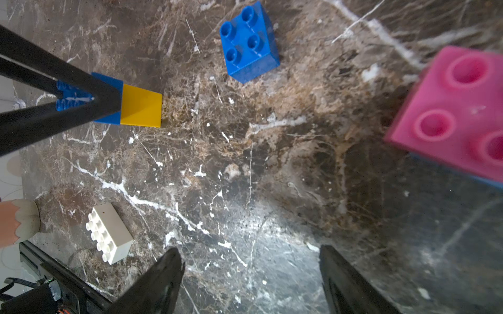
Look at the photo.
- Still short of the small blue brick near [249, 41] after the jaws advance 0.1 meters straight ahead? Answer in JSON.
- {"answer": false}
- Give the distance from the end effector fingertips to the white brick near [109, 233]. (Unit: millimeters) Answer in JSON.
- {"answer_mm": 209}
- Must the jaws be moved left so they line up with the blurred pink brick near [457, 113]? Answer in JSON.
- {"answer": false}
